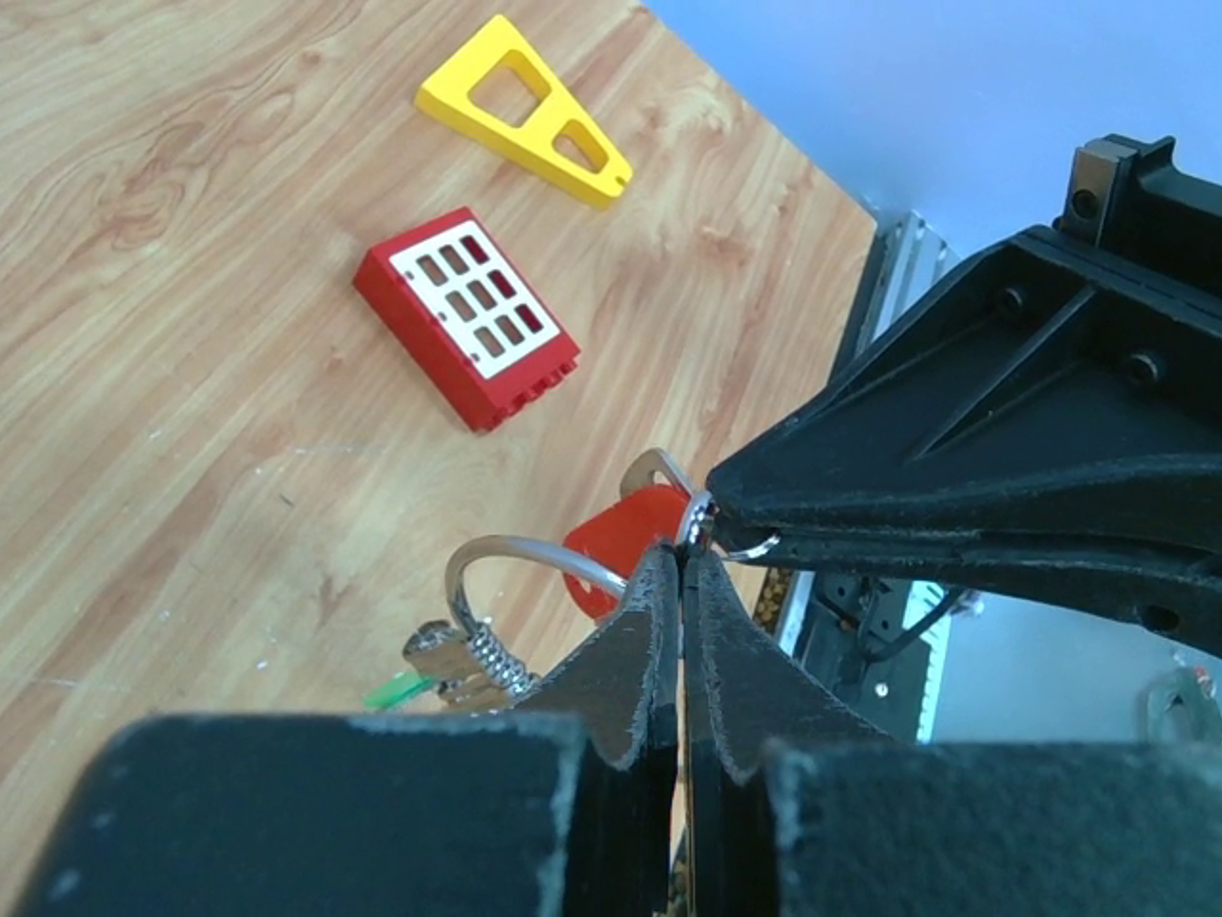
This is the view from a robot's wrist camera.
If someone said the small red block located at (464, 314) is nearer the camera than the red tag located at (617, 535), would they be wrong or right? -> wrong
A helper must lay a rope straight from the camera to one object. Which requires the shortest rope, the small red block located at (464, 314) or the red tag located at (617, 535)? -> the red tag
